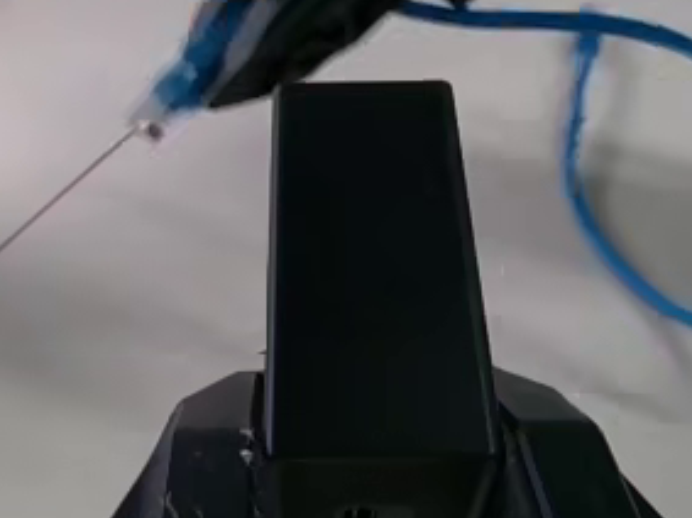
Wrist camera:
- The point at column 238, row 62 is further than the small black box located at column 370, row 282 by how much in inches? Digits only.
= 5.6
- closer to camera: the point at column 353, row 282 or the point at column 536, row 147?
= point at column 353, row 282
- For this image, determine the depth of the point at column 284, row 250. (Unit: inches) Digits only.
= 3.4
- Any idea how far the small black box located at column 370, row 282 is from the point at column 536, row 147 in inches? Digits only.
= 10.6
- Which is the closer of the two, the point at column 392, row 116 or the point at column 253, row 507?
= point at column 253, row 507
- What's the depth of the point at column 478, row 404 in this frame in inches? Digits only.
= 3.0
